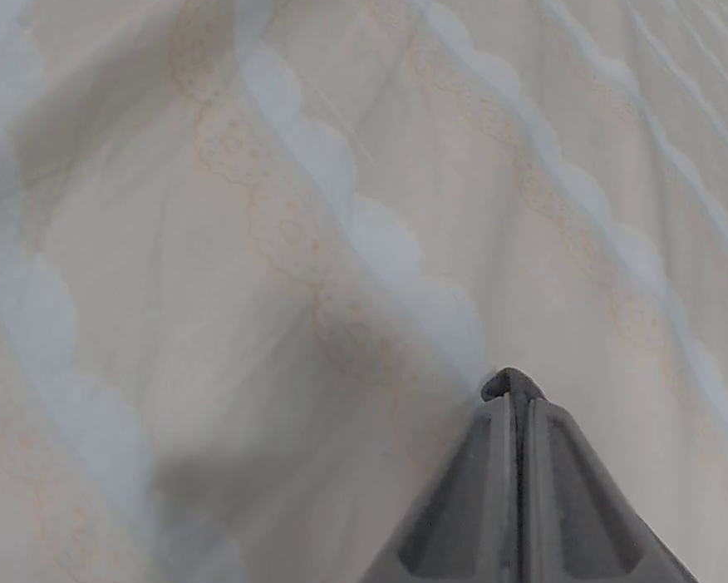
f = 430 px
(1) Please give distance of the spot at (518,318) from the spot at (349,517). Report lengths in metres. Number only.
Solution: 0.067
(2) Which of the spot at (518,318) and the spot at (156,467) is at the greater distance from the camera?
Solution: spot at (518,318)
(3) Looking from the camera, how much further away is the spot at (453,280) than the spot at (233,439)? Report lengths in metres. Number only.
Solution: 0.020
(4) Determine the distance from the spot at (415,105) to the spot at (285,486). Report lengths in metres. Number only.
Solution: 0.108
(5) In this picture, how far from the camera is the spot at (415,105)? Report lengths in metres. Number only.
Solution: 0.127
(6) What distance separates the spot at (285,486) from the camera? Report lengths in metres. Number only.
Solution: 0.095
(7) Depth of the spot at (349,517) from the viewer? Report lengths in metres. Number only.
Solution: 0.096
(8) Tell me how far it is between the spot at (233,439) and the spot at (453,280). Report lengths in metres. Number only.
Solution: 0.065
